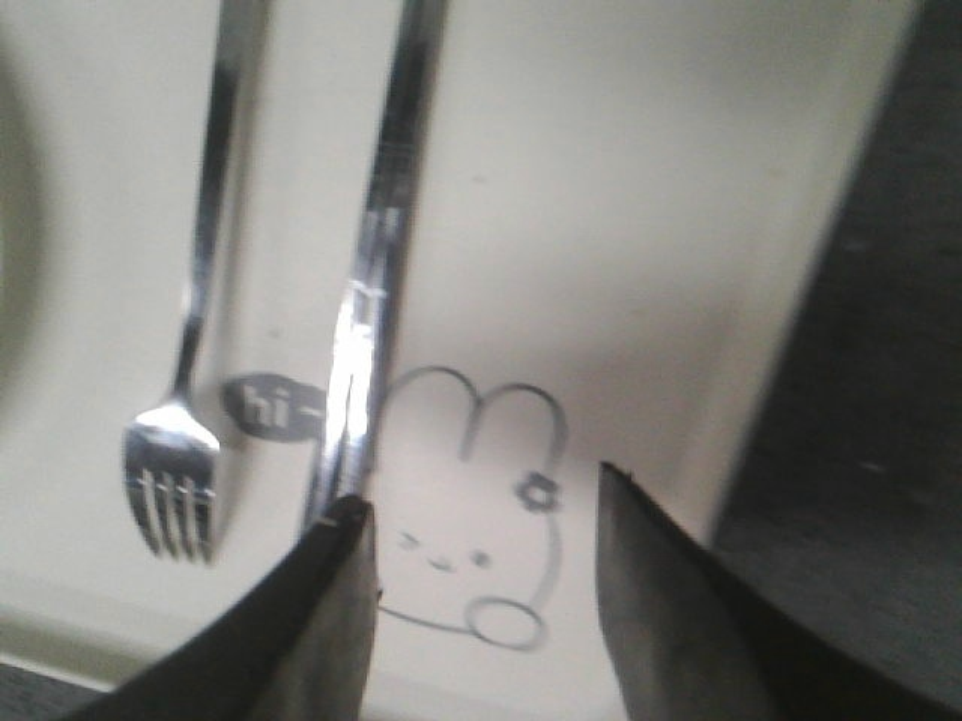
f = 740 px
gripper aim correction toward the plate at pixel <639, 164> = right by 3 cm, then up by 5 cm
fingertip plane to the plate at pixel <639, 164> = 8 cm
the fork at pixel <172, 451> fingertip range = 10 cm
